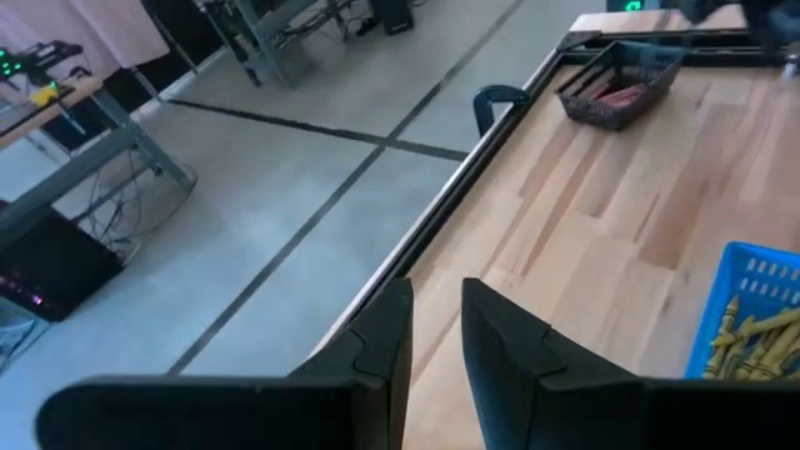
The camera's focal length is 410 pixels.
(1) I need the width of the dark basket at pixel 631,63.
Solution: 16.0 cm
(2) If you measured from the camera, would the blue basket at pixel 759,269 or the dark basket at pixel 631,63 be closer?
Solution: The blue basket
